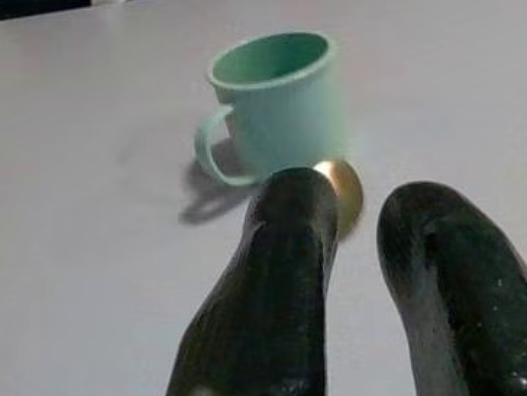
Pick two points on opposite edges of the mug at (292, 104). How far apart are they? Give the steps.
Real size ≈ 7.6 cm
Edges: (217, 113), (339, 100)
Size in the image = sqrt((339 - 217)^2 + (113 - 100)^2) = 123 px
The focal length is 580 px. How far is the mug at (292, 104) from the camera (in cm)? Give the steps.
Depth = focal length * real size / size in the image = 580 * 7.6 / 123 = 35.8 cm
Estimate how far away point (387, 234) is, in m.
0.09
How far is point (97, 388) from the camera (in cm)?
26.3
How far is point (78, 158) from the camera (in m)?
0.45
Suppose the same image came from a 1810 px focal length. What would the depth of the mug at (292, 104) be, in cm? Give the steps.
Depth = focal length * real size / size in the image = 1810 * 7.6 / 123 = 111.8 cm
